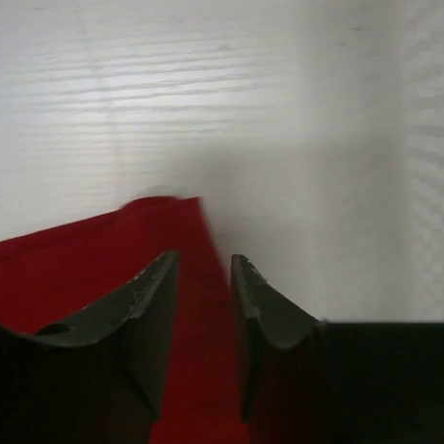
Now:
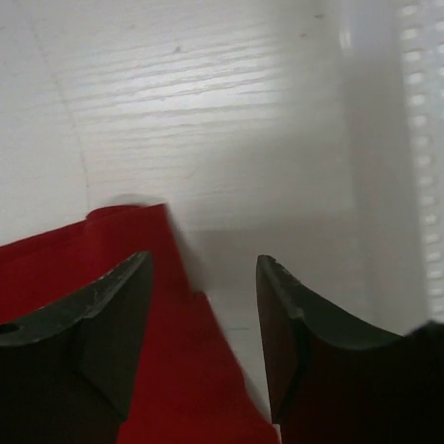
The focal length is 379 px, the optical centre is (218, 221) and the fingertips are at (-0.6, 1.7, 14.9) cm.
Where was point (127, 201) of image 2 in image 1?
[161, 192]
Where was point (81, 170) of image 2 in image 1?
[115, 160]
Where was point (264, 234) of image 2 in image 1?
[300, 231]
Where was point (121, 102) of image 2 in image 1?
[162, 94]
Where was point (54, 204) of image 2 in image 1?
[83, 193]
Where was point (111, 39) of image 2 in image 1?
[157, 31]
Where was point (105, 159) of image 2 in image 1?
[141, 149]
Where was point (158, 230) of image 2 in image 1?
[191, 224]
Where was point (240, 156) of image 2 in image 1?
[278, 154]
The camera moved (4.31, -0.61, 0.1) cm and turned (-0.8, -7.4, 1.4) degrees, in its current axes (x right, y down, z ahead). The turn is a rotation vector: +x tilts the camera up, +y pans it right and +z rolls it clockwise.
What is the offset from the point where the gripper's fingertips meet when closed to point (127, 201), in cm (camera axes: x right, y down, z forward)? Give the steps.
Match in image 1: (161, 192)
Lens distortion: small
Without the rotation = (161, 192) rotated by (0.8, 7.4, -1.4) degrees = (210, 188)
Parallax in x = 210 - 127 = 83 px
Pixels from centre = 210 - 218 = -8 px
Depth = (focal length * move right - pixels from centre * move ahead) / parallax = (379 * 4.31 - (-8) * 0.1) / 83 = (1633.49 - (-0.8)) / 83 = 1634.29 / 83 = 19.7 cm
Right of the camera = (x - centre x) * depth / focal length = (127 - 218) * 19.7 / 379 = -4.7 cm
Down from the camera = (y - centre y) * depth / focal length = (201 - 221) * 19.7 / 379 = -1.0 cm
From the fingertips = (right, down, depth) - fingertips = (-4.7, -1.0, 19.7) - (-0.6, 1.7, 14.9) = (-4.1, -2.7, 4.8) cm
Between the fingers? no
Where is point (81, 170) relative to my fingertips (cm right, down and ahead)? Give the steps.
Match in image 1: (115, 160)
Lens distortion: small
Without the rotation = (115, 160) rotated by (0.8, 7.4, -1.4) degrees = (164, 158)
Parallax in x = 164 - 81 = 83 px
Pixels from centre = 164 - 218 = -54 px
Depth = (focal length * move right - pixels from centre * move ahead) / parallax = (379 * 4.31 - (-54) * 0.1) / 83 = (1633.49 - (-5.4)) / 83 = 1638.89 / 83 = 19.7 cm
Right of the camera = (x - centre x) * depth / focal length = (81 - 218) * 19.7 / 379 = -7.1 cm
Down from the camera = (y - centre y) * depth / focal length = (170 - 221) * 19.7 / 379 = -2.7 cm
From the fingertips = (right, down, depth) - fingertips = (-7.1, -2.7, 19.7) - (-0.6, 1.7, 14.9) = (-6.5, -4.4, 4.8) cm
Between the fingers? no
